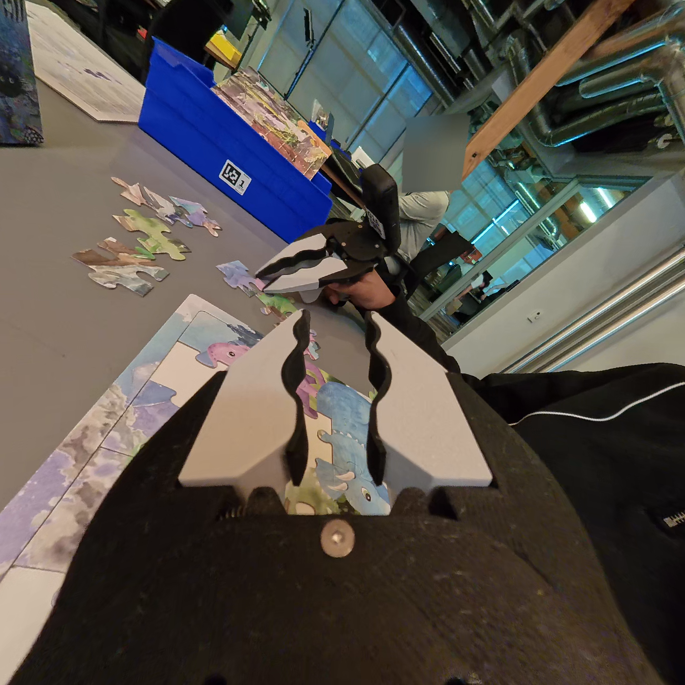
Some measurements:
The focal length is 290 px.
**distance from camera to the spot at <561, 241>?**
~386.8 cm

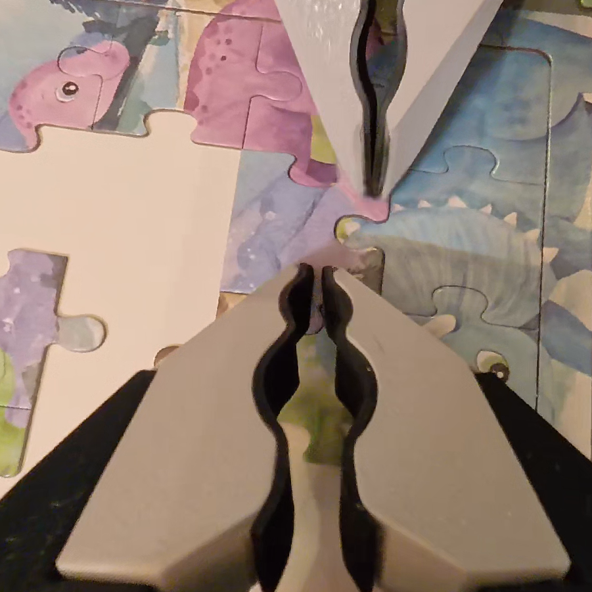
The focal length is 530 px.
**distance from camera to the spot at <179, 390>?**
~9.3 cm

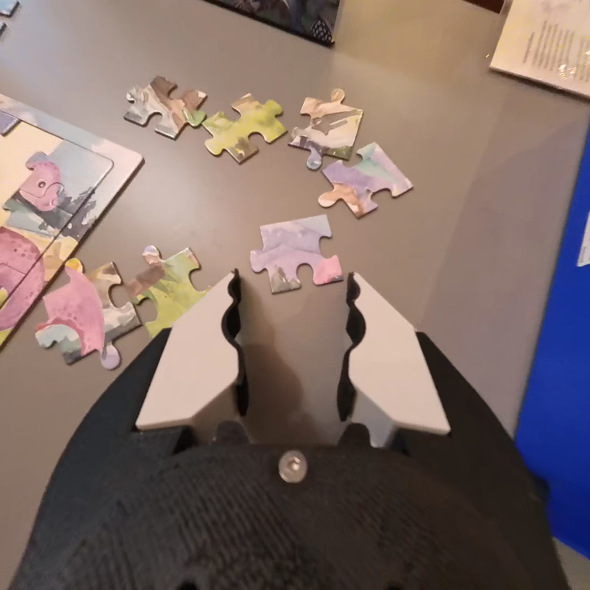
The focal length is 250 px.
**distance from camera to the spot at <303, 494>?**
~4.6 cm

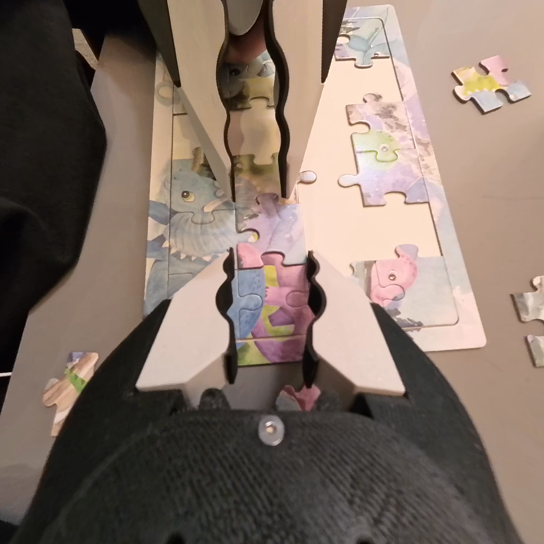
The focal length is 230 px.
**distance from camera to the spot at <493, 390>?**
~13.8 cm

